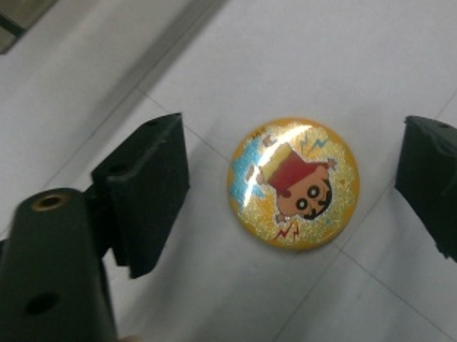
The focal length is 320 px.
Does the round badge measure less than 0.9 inches from side to side? (Y/N) N
